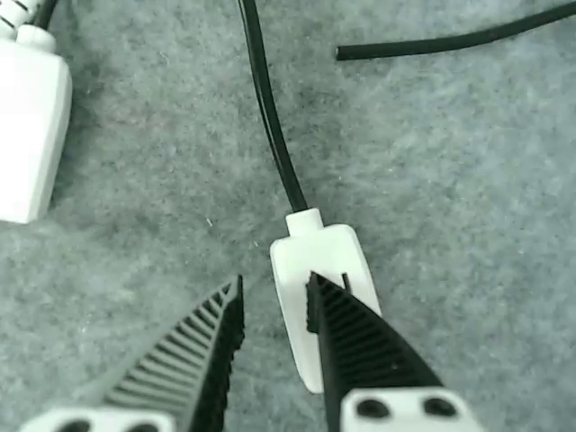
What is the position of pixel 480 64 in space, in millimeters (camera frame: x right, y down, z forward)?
(71, -52, 146)

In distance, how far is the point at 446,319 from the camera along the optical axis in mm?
160

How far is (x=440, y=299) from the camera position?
6.25 inches

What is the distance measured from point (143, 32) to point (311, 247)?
0.089 m

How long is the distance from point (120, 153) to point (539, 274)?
16.2 cm

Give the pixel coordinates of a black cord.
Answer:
[270, 126]

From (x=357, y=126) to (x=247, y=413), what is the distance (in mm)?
116

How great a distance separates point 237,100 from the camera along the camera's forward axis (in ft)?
0.460

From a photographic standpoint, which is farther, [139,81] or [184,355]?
[139,81]

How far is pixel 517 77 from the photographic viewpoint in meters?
0.147

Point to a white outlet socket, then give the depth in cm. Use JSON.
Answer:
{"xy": [320, 261], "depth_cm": 13.0}

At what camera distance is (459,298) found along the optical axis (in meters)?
0.159

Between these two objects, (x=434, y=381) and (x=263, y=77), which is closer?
(x=434, y=381)

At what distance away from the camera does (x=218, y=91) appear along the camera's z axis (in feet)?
0.457

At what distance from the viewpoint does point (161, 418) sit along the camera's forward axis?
7.2cm

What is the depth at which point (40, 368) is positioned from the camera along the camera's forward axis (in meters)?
0.150

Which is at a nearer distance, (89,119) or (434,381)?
(434,381)

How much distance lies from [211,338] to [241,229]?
0.058 meters

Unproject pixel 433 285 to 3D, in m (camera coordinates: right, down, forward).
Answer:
(0.059, 0.028, 0.158)
